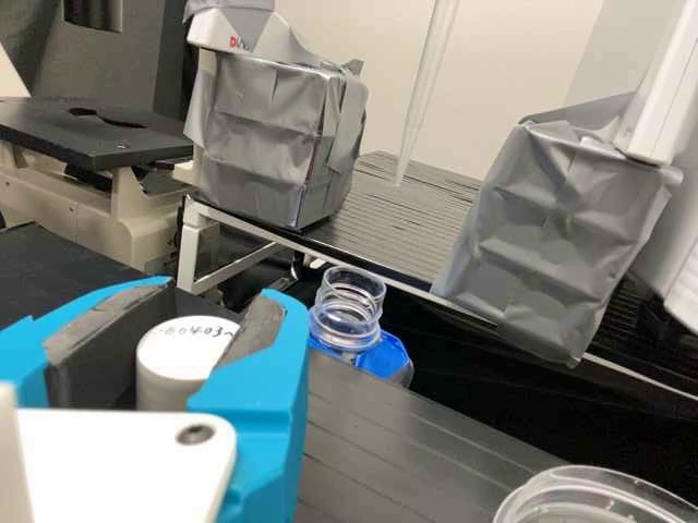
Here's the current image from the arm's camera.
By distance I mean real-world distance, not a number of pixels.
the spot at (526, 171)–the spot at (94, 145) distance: 12.4 inches.
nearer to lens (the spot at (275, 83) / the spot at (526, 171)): The spot at (526, 171).
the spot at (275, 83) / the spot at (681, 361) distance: 12.4 inches.
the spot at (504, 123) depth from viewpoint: 30.7 inches.
